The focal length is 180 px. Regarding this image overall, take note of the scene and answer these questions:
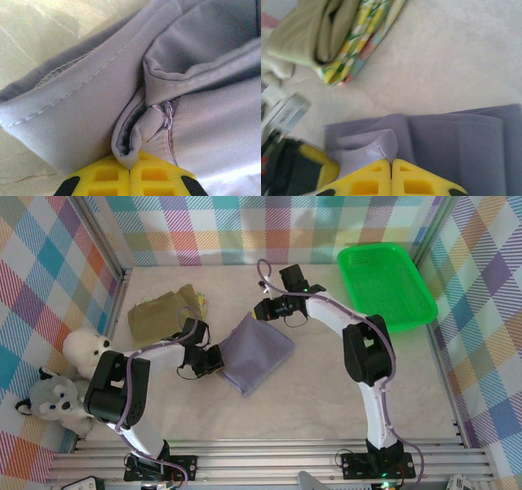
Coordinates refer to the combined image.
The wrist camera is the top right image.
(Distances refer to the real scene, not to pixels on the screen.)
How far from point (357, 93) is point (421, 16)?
0.14 metres

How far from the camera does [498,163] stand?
0.15 m

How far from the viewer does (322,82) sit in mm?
348

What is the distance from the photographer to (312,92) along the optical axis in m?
0.36

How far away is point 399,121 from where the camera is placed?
20.1cm

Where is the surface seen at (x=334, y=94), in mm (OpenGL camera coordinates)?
(-101, 6, -316)

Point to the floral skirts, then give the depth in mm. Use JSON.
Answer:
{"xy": [367, 17], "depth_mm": 240}

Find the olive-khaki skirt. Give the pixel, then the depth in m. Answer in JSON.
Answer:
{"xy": [302, 31], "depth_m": 0.298}

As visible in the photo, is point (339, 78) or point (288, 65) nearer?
point (339, 78)

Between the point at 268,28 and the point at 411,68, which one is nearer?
the point at 411,68

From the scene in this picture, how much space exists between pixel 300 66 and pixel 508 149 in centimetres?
42.8

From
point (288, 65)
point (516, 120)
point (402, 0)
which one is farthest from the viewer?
point (288, 65)

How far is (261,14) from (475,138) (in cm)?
58.5

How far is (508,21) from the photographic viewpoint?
0.573ft

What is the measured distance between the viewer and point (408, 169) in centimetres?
7.9

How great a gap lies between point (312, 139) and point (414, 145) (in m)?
0.21

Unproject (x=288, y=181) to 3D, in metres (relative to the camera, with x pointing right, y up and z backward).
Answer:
(-0.121, -0.098, -0.207)

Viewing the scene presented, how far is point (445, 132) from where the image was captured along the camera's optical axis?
0.18m

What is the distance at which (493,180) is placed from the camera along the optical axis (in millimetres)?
150
